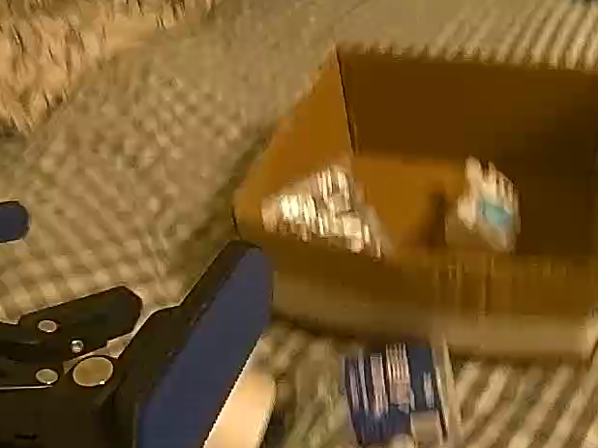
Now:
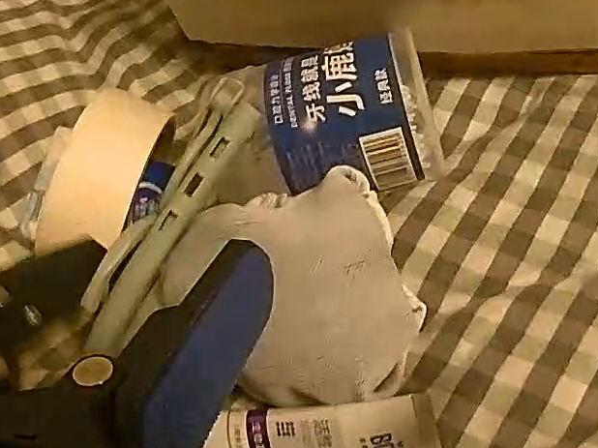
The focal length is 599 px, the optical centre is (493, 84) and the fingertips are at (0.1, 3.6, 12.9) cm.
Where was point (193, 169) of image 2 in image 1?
[305, 439]
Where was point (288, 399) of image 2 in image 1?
out of view
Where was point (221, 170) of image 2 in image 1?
[323, 443]
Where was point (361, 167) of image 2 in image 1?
[410, 437]
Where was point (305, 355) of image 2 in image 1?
out of view
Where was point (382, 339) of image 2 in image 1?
out of view
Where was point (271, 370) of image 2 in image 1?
out of view
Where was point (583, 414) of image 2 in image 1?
out of view
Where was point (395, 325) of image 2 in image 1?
out of view
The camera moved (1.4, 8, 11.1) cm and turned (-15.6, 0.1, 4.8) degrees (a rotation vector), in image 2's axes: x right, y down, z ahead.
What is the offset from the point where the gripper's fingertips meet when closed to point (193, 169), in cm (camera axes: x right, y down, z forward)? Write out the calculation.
Same point in image 1: (305, 439)
Lens distortion: significant, but it mostly cancels in the depth
Without the rotation = (305, 439) rotated by (15.6, -0.1, -4.8) degrees = (346, 258)
Parallax in x = 346 - 193 = 153 px
Pixels from centre = 346 - 493 = -147 px
Depth = (focal length * move right - pixels from centre * move ahead) / parallax = (599 * 1.4 - (-147) * 11.1) / 153 = (838.6 - (-1631.7)) / 153 = 2470.3 / 153 = 16.1 cm
Right of the camera ≈ -8.9 cm
Down from the camera ≈ 2.5 cm
Offset = (right, down, depth) - fingertips = (-8.9, 2.5, 16.1) - (0.1, 3.6, 12.9) = (-9.0, -1.1, 3.2) cm
If I closed now, would that point be between the fingertips? no
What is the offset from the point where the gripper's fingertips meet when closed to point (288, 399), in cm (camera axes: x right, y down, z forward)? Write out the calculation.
Same point in image 1: out of view, so can't triangulate
Depth ≈ 15.4 cm
Right of the camera ≈ -6.1 cm
Down from the camera ≈ 9.5 cm
Offset = (right, down, depth) - fingertips = (-6.1, 9.5, 15.4) - (0.1, 3.6, 12.9) = (-6.2, 5.9, 2.5) cm
If I closed now, would that point be between the fingertips? no
